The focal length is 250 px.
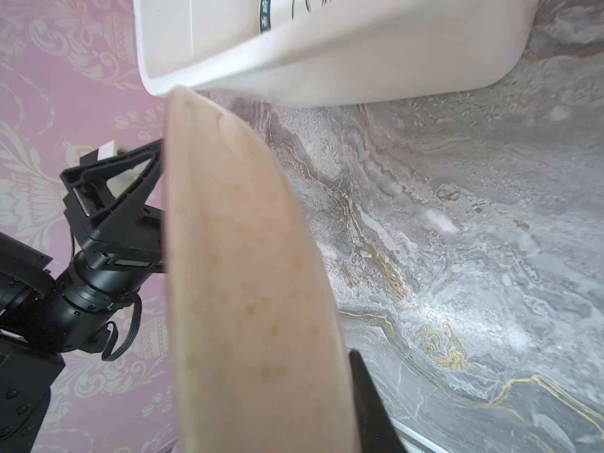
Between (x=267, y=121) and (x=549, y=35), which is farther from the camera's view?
(x=267, y=121)

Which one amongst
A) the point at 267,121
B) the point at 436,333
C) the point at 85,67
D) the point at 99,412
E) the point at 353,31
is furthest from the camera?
the point at 99,412

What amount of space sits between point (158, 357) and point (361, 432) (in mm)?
657

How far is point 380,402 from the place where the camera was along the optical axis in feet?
0.22

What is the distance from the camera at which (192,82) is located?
190mm

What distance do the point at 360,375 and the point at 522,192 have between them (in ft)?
0.70

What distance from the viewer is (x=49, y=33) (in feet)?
1.42

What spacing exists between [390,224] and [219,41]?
0.28 meters

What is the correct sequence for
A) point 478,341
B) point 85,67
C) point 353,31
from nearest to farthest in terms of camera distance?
point 353,31 < point 478,341 < point 85,67

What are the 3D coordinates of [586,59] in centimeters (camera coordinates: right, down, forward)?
(20.1, -11.1, 16.1)

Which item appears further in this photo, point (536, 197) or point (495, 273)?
point (495, 273)

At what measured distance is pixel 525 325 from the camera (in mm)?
202

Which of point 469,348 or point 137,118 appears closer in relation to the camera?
point 469,348

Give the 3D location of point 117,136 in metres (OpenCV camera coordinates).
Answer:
(-0.342, -0.160, 0.504)

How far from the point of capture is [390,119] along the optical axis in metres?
0.27

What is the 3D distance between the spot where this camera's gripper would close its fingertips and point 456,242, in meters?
0.20

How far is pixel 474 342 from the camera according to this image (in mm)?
231

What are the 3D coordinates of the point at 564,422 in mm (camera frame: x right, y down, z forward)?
(212, 148, 191)

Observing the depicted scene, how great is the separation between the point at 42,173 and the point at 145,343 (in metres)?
0.35

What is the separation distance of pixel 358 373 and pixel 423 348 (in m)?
0.24

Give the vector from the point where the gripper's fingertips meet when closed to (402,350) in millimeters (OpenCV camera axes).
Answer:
(110, 84, 191)

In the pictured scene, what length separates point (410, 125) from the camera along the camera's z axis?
9.95 inches

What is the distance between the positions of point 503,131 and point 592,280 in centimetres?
12.4

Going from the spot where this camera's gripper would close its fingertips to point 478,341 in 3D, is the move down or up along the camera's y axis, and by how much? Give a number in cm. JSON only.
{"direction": "down", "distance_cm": 5.3}

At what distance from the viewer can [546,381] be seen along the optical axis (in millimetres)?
196

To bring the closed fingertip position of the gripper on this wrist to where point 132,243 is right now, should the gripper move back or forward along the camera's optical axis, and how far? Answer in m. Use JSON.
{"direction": "forward", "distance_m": 0.124}

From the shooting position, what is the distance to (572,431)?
18.8cm
